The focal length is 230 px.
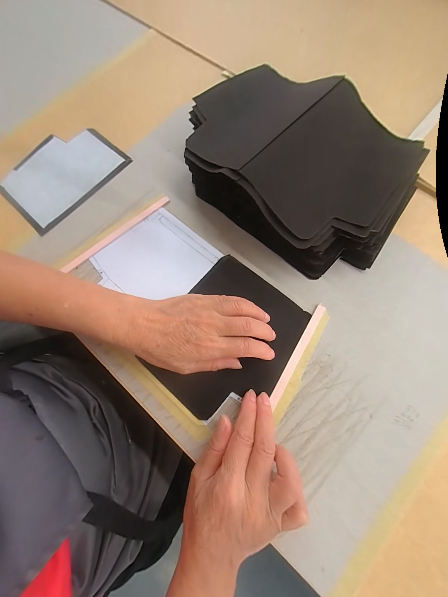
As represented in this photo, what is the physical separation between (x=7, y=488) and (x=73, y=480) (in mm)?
52

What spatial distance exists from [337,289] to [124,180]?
34.1 cm

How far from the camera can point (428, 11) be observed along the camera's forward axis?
384 mm

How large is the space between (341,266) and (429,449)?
215mm

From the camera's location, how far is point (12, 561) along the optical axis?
5.89 inches

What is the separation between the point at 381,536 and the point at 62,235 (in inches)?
19.92

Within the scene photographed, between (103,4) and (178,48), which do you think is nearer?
(178,48)

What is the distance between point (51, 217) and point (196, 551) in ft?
1.367

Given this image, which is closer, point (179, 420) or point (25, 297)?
point (25, 297)

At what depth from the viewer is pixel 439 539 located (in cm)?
22.2

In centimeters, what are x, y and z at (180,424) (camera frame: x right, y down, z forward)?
(-4.8, 14.0, 25.4)

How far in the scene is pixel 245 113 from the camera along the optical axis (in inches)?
12.30

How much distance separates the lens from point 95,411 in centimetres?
30.8

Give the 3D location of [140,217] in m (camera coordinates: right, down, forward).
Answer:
(-0.118, -0.114, 0.325)

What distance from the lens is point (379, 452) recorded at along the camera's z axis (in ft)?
0.791

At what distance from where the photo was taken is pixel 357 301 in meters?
0.285

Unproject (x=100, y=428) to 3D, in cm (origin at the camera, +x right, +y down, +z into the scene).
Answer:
(-16.3, 17.2, 30.4)

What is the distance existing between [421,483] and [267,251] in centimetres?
29.6

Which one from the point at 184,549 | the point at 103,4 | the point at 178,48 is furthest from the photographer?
the point at 103,4

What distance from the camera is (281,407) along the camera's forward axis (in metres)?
0.255

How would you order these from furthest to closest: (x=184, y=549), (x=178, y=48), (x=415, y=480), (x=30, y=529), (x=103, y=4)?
1. (x=103, y=4)
2. (x=178, y=48)
3. (x=415, y=480)
4. (x=184, y=549)
5. (x=30, y=529)

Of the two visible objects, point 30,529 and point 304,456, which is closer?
point 30,529

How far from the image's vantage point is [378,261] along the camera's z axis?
0.291m
